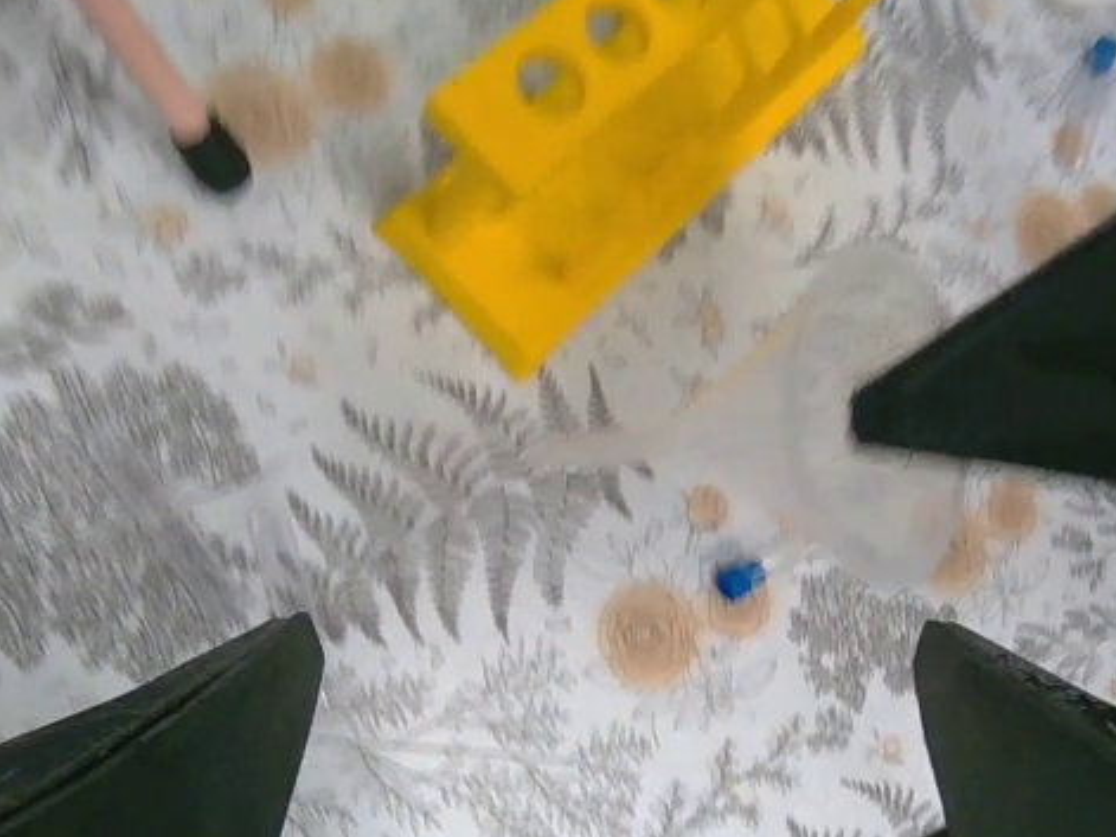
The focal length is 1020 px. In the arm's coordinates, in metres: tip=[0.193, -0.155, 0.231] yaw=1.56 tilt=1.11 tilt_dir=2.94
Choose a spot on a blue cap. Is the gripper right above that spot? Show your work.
Blue cap: at (738, 579)
Where the gripper would land: (391, 689)
Error right in the image ~ 0.129 m
Error up in the image ~ 0.043 m
Image right, in the arm's axes = (cos(yaw), sin(yaw)) = (cos(1.56), sin(1.56)) = (0.011, 1.000)
Image up, in the arm's axes = (-sin(yaw), cos(yaw)) = (-1.000, 0.011)
Move = error right * image right + error up * image up = 0.129 * (0.011, 1.000) + 0.043 * (-1.000, 0.011) = (-0.042, 0.129) m
Goal = tip + move = (0.193, -0.155) + (-0.042, 0.129) = (0.151, -0.026) m
Distance to move = sqrt((-0.042)**2 + 0.129**2) = 0.136 m
Lined up (within 0.02 m)? 0.136 >= 0.02, so no
